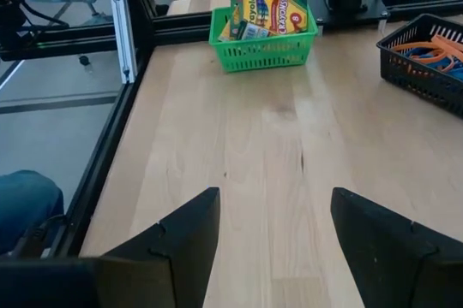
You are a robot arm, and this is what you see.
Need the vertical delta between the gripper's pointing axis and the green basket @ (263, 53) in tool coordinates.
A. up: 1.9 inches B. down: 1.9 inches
A
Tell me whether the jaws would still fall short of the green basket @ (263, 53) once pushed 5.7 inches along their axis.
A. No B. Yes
B
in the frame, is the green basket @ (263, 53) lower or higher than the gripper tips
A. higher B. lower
A
